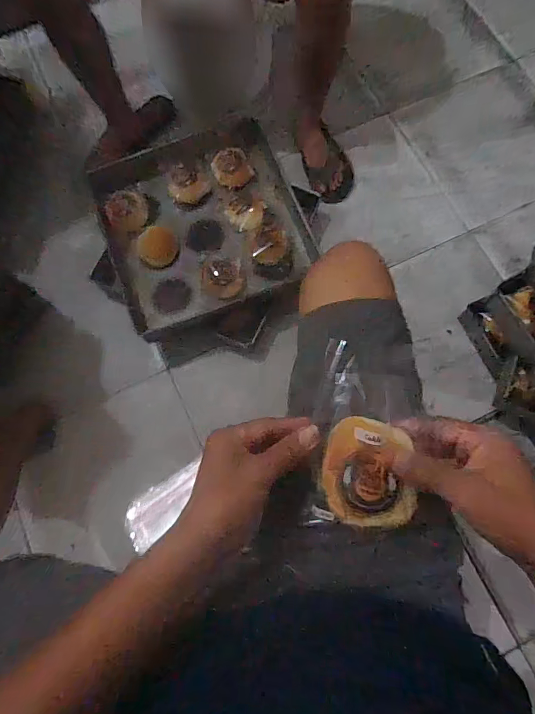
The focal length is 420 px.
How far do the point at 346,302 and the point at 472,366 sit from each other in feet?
1.905

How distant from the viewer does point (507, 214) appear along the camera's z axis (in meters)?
1.047

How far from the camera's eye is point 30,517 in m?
0.823

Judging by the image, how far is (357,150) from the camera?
1.054m

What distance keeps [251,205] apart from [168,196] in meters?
0.206

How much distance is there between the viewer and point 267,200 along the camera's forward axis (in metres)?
0.921

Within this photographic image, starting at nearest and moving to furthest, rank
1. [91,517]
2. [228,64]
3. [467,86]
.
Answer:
[91,517] → [228,64] → [467,86]

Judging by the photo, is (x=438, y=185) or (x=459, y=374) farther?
(x=438, y=185)

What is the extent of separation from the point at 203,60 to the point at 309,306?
0.855 metres

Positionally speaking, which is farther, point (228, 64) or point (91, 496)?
point (228, 64)

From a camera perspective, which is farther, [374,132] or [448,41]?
[448,41]

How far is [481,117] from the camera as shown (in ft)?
3.838

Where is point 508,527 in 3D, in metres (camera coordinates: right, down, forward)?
(0.189, 0.134, 0.329)

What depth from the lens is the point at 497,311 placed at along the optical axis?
2.797 ft

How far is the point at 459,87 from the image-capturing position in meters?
1.166

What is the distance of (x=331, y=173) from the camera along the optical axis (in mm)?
1036

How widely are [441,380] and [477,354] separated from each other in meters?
0.095

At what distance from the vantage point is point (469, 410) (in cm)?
91.3

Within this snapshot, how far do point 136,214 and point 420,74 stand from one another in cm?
95.6

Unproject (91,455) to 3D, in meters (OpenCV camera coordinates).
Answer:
(-0.385, 0.215, 0.906)

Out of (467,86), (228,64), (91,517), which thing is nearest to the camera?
(91,517)

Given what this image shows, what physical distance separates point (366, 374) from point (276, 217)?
0.574m

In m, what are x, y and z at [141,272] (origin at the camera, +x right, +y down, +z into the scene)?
(-0.280, -0.188, 0.922)
